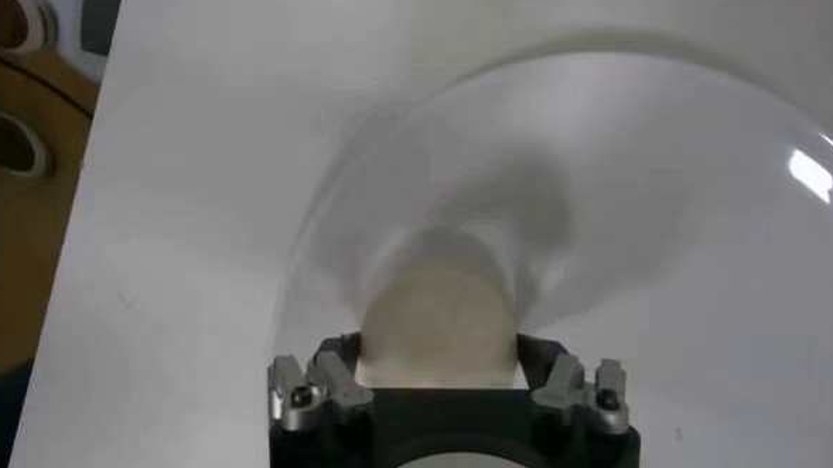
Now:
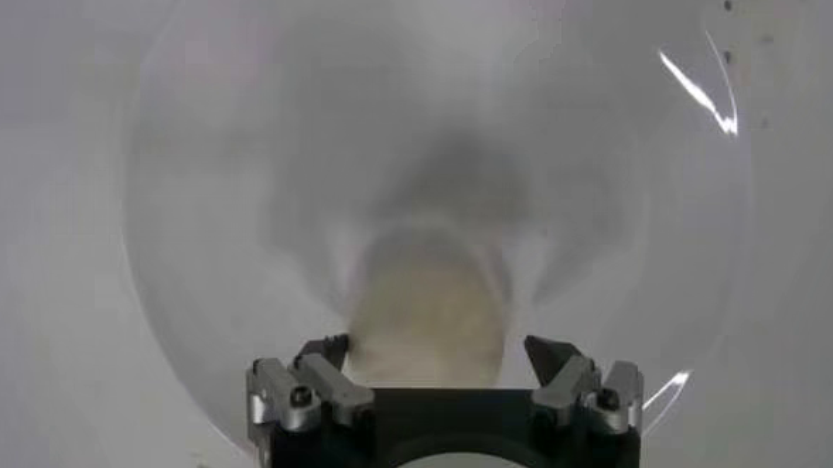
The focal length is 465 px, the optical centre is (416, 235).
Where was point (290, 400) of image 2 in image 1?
on the gripper
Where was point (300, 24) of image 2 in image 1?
[461, 187]
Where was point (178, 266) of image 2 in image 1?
hidden
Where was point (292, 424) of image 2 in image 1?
on the gripper
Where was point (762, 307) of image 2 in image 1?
out of view
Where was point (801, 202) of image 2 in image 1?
out of view
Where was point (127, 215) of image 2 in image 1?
[275, 351]
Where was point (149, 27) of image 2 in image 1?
[318, 166]
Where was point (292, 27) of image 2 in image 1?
[452, 189]
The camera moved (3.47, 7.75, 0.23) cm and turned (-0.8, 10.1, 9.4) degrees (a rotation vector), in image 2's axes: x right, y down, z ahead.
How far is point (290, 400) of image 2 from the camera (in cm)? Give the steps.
Match in image 1: it moves with the camera, so can't triangulate
Estimated depth: about 14.2 cm
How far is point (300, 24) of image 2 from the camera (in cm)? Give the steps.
Match in image 1: (461, 187)
Lens distortion: small
With the camera's turn undone = (461, 187) rotated by (0.8, -10.1, -9.4) degrees = (370, 180)
Disparity in y = 180 - 24 = 156 px
Pixels from centre = 180 - 235 = -55 px
Depth = (focal length * move down - pixels from centre * move ahead) / disparity = (465 * 7.75 - (-55) * 0.23) / 156 = (3603.75 - (-12.65)) / 156 = 3616.4 / 156 = 23.2 cm
